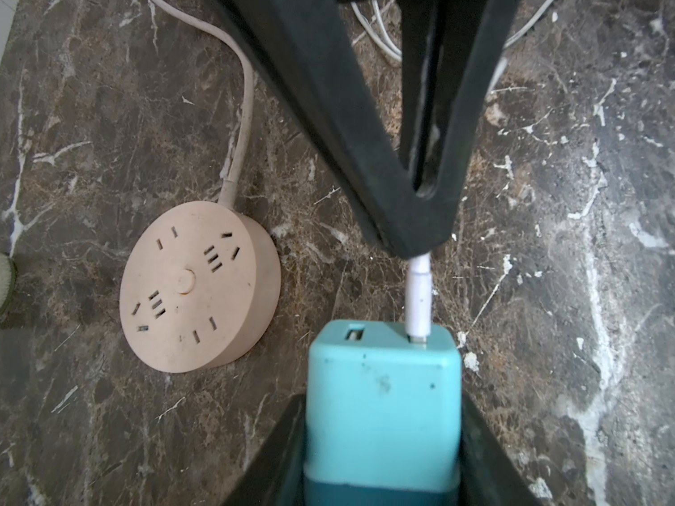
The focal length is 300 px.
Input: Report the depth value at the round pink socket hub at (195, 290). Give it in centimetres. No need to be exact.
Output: approximately 19 centimetres
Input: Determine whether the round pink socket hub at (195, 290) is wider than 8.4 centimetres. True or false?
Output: true
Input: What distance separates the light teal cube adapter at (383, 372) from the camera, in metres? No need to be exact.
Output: approximately 0.07 metres
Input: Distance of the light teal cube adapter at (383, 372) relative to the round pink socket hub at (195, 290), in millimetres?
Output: approximately 159 millimetres
